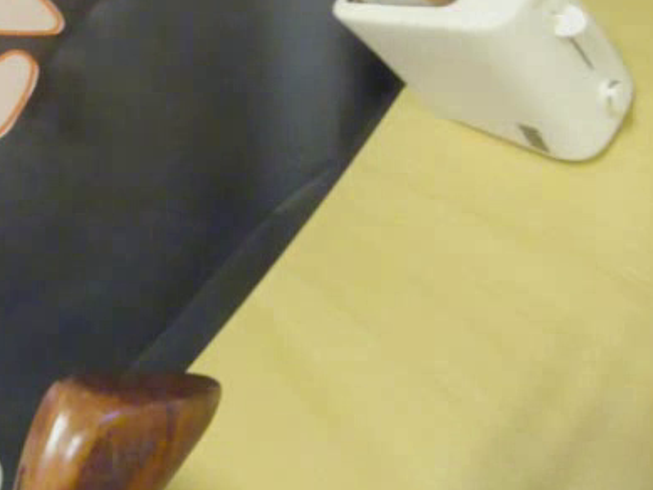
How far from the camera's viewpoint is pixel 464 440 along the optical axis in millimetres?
365

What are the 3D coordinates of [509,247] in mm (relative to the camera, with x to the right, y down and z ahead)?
(159, -4, 439)

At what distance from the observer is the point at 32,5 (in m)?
0.47

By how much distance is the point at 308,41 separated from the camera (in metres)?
0.63

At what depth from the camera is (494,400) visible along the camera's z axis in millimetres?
372

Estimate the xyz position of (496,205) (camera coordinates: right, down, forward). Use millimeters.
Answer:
(158, -44, 471)

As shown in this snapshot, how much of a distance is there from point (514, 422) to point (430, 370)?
9.2 cm

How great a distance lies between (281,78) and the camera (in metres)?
0.63

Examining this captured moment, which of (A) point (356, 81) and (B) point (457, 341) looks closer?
(B) point (457, 341)

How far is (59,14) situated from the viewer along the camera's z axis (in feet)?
1.58

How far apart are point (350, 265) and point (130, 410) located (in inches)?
18.73

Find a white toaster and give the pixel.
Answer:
(487, 46)

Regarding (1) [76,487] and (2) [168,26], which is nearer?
(1) [76,487]

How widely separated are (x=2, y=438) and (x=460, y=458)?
631 millimetres

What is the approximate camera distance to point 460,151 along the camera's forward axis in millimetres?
532

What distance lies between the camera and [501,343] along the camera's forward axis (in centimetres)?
39.7

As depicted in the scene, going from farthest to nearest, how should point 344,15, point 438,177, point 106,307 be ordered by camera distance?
1. point 106,307
2. point 438,177
3. point 344,15

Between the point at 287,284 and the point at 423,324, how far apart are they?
0.628 feet

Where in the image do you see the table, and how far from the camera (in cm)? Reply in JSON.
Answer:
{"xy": [497, 354], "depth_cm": 39.3}
